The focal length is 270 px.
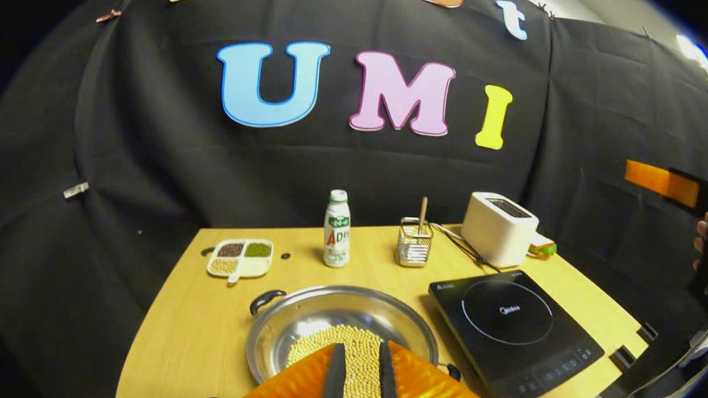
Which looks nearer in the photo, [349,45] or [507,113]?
[349,45]

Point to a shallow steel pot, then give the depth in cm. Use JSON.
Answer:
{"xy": [315, 315], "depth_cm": 41.7}

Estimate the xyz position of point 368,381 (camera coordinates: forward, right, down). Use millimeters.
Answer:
(306, 21, 306)

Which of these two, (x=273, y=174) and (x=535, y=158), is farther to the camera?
(x=535, y=158)

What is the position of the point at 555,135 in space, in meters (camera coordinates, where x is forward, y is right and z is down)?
(0.814, 0.807, -0.316)

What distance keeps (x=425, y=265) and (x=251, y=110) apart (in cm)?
69.3

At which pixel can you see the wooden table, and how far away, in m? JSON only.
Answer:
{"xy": [196, 350], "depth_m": 0.323}

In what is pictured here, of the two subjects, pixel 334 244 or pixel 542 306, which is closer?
pixel 542 306

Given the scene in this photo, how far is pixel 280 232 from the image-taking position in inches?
30.75

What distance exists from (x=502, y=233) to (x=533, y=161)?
22.24 inches

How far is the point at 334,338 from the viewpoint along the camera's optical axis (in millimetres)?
393

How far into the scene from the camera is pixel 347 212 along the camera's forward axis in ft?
1.961

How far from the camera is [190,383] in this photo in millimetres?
251

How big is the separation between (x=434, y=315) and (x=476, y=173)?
679 mm

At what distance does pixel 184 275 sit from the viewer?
51.7 centimetres

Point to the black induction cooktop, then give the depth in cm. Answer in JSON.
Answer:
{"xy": [515, 329], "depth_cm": 35.3}

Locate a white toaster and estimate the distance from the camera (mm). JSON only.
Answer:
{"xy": [498, 228], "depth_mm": 624}

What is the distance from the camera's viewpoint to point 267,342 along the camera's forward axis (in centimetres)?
33.5

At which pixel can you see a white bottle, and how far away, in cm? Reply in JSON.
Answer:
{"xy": [337, 228], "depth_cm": 59.2}

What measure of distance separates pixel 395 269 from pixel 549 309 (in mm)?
392

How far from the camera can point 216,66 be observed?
621mm

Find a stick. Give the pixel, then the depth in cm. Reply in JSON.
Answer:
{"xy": [423, 214], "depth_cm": 69.5}

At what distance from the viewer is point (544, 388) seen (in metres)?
0.215
